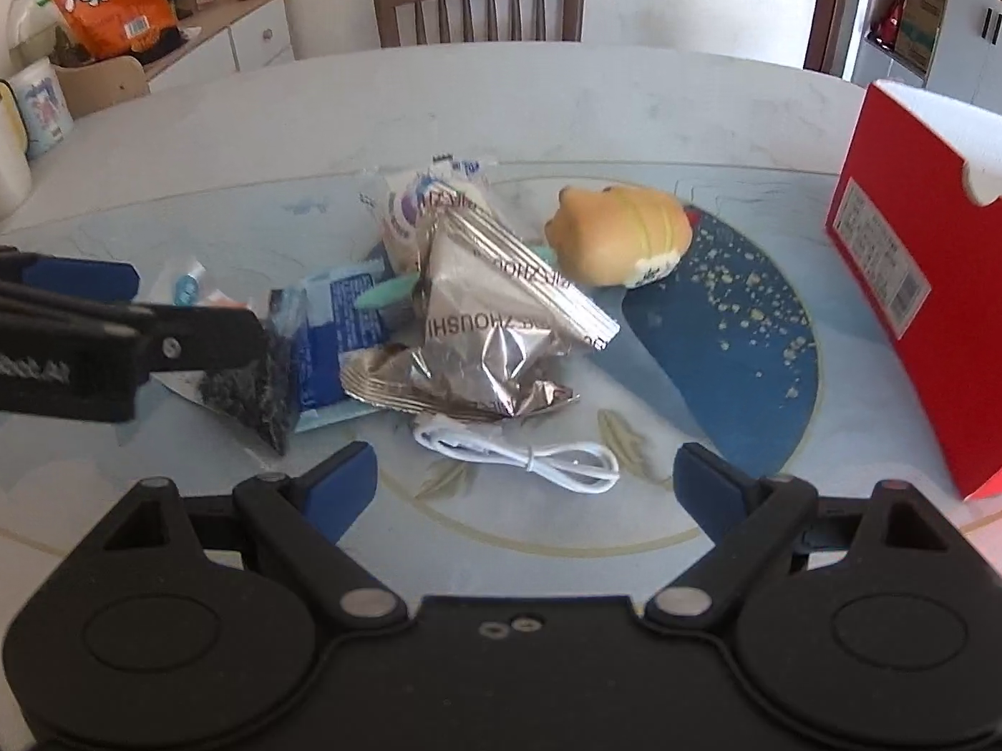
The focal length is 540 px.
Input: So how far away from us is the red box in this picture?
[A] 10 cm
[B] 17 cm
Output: B
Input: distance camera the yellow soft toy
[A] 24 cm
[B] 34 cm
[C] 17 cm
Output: A
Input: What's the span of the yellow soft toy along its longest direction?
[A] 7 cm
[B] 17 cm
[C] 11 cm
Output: A
